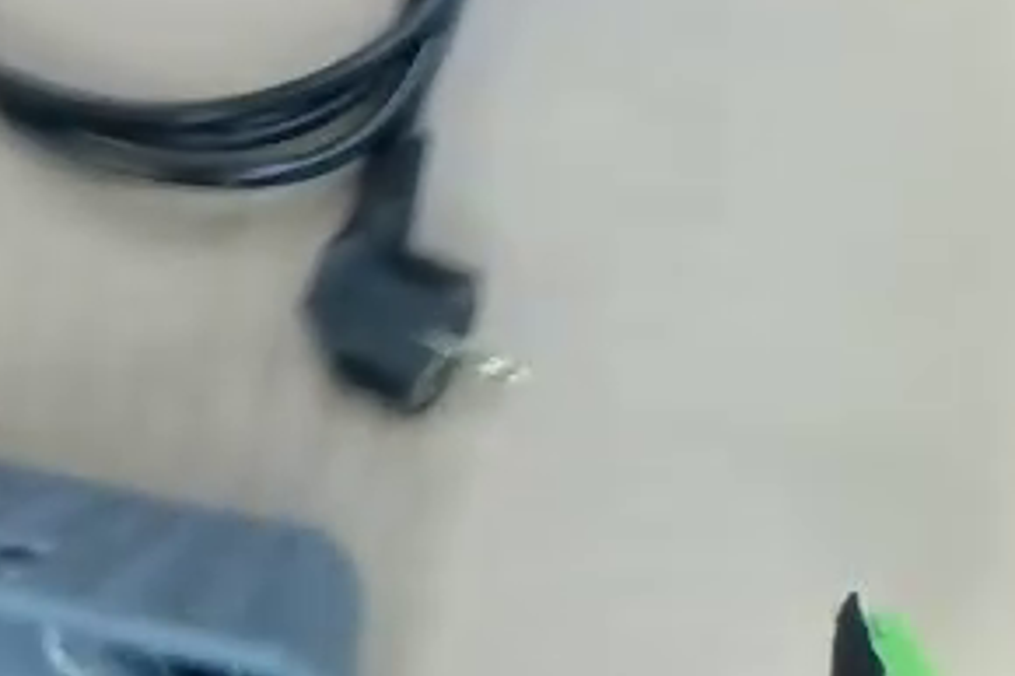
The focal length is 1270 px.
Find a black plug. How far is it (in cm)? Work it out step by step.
Location: (390, 309)
Endpoints: (333, 239), (476, 306)
Size in the image = sqrt((476 - 333)^2 + (306 - 239)^2) = 158 px
Physical size: about 3.7 cm
Distance = focal length * physical size / size in the image = 1270 * 3.7 / 158 = 29.7 cm
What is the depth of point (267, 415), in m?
0.32
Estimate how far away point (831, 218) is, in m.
0.32
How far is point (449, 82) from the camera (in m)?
0.32
